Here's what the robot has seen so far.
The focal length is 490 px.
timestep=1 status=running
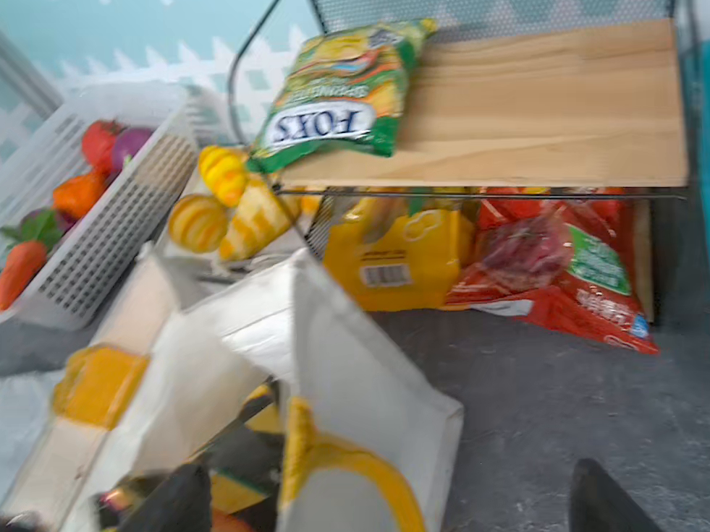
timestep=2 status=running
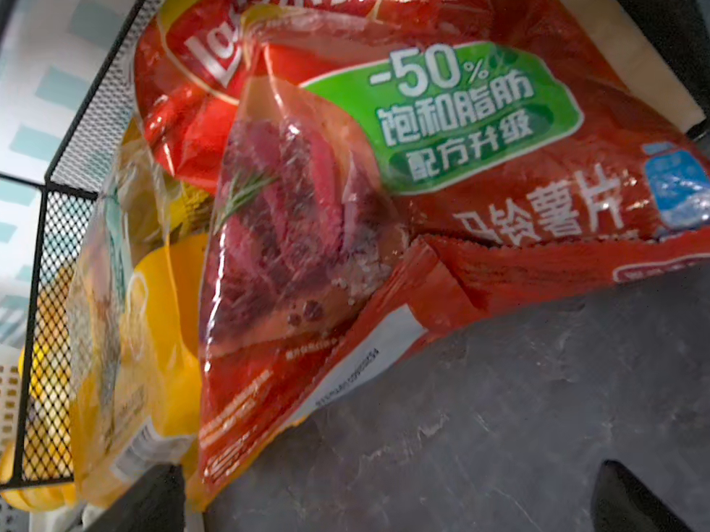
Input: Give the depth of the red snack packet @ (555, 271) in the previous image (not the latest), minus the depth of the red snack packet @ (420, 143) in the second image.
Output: 26.2cm
